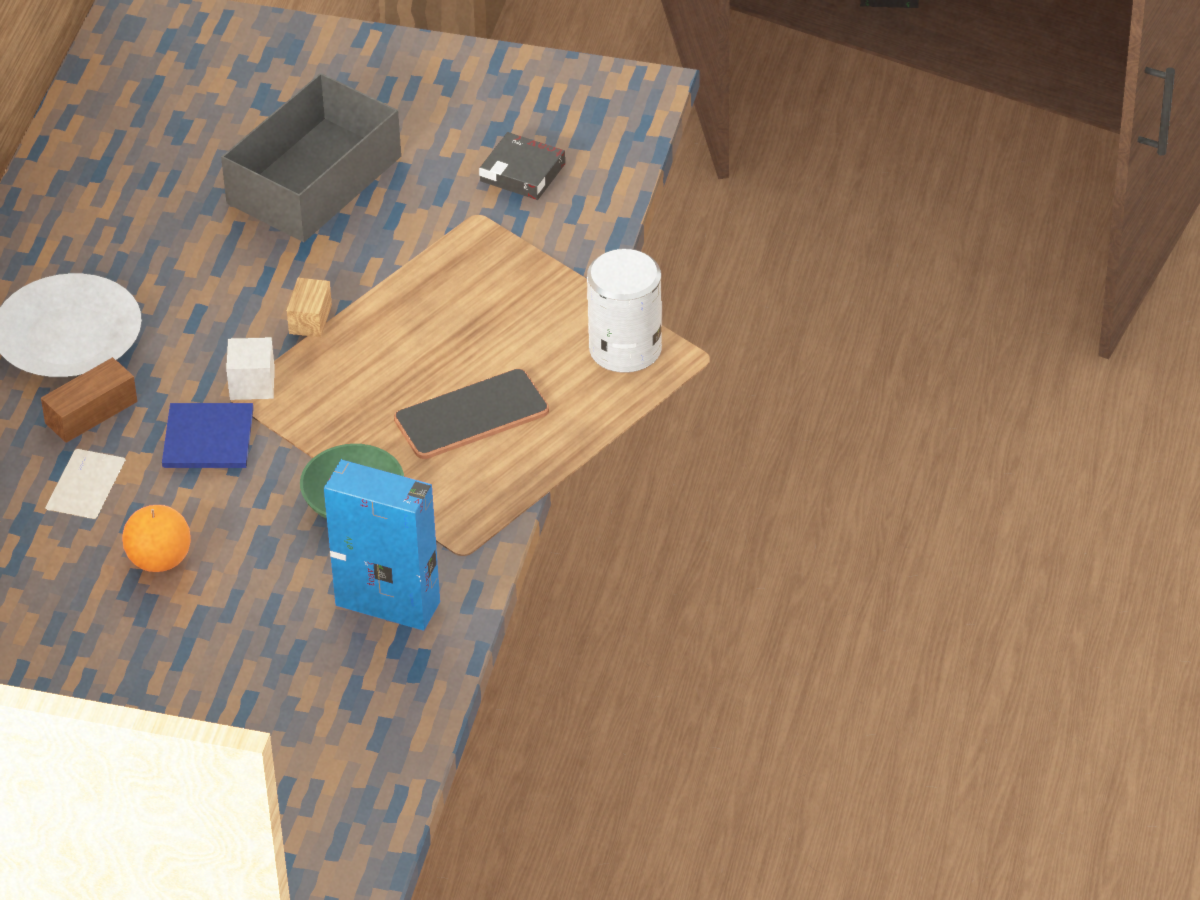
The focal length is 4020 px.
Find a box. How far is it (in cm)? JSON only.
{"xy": [382, 544], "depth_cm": 378.4}
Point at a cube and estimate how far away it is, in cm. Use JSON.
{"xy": [250, 368], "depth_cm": 404.1}
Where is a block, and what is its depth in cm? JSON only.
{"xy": [309, 307], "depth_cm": 411.6}
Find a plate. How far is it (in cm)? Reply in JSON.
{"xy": [67, 324], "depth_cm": 415.2}
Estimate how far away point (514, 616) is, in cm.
472.0
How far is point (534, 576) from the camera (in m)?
4.764
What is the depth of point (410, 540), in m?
3.764
